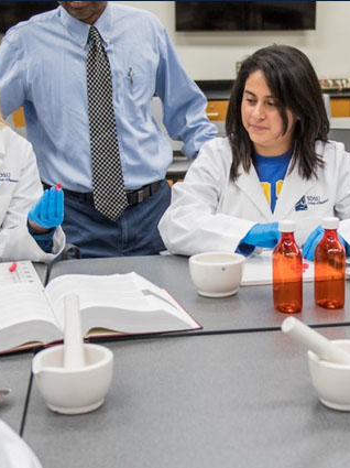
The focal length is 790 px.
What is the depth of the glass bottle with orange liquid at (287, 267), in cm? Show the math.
Edges: (287, 221), (287, 314)
Actual size ≈ 16.9 cm
Size in pixels = 314 - 221 = 93 px
Distance = focal length · actual size / size in pixels = 790 · 16.9 / 93 = 143.6 cm
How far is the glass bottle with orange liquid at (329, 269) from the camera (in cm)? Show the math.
Edges: (329, 217), (329, 309)
Actual size ≈ 16.9 cm
Size in pixels = 309 - 217 = 92 px
Distance = focal length · actual size / size in pixels = 790 · 16.9 / 92 = 145.1 cm
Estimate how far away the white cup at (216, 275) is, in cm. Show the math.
Edges: (188, 273), (243, 273)
Actual size ≈ 10.3 cm
Size in pixels = 243 - 188 = 55 px
Distance = focal length · actual size / size in pixels = 790 · 10.3 / 55 = 147.9 cm
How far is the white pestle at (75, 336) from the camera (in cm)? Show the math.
Edges: (74, 293), (74, 369)
Actual size ≈ 9.8 cm
Size in pixels = 369 - 293 = 76 px
Distance = focal length · actual size / size in pixels = 790 · 9.8 / 76 = 101.9 cm
